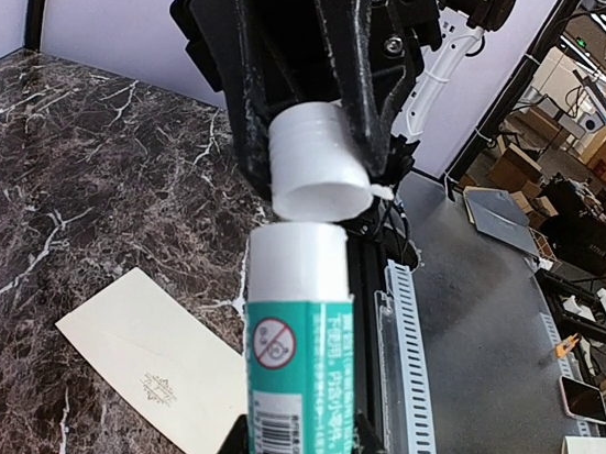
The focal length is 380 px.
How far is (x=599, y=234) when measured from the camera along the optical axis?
277.8cm

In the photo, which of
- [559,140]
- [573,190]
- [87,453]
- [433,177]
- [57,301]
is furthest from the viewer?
[559,140]

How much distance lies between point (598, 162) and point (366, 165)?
5995 mm

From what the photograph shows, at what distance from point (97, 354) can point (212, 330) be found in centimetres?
11.6

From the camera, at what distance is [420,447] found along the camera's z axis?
1.116 feet

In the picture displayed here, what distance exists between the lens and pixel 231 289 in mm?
402

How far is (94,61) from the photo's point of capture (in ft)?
2.248

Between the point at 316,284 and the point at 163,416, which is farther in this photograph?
the point at 163,416

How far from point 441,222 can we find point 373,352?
37.6 cm

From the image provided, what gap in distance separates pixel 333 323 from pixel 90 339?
30.3 cm

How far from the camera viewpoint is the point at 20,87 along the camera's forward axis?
1.614 feet

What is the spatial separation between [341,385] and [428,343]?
17.06 inches

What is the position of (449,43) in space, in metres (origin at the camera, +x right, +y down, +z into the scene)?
(0.186, -0.232, 0.416)

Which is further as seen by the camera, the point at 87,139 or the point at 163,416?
the point at 87,139

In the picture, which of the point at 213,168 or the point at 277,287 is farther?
the point at 213,168

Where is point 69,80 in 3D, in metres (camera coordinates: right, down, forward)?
(-0.421, -0.266, 0.559)

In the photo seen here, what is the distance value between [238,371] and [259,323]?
0.289 meters

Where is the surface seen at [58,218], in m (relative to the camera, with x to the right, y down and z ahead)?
(-0.274, -0.010, 0.364)

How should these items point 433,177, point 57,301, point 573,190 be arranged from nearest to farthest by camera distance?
point 57,301, point 433,177, point 573,190

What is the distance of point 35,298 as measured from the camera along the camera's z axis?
0.291 m

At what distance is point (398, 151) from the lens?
51.1 centimetres

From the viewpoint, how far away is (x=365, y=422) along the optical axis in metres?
0.077

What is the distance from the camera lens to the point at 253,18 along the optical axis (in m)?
0.113
